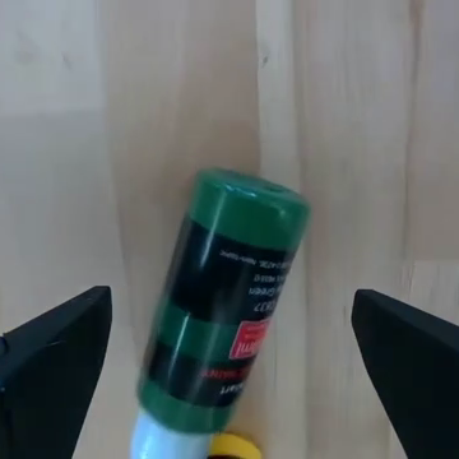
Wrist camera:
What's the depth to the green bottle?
111 mm
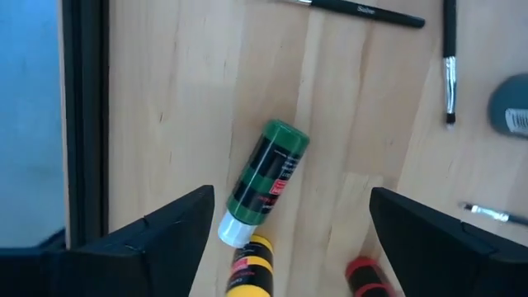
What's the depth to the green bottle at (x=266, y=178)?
187 mm
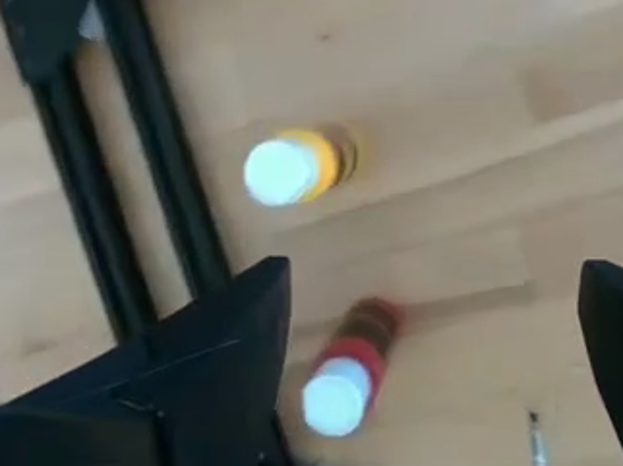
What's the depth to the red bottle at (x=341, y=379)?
267 mm
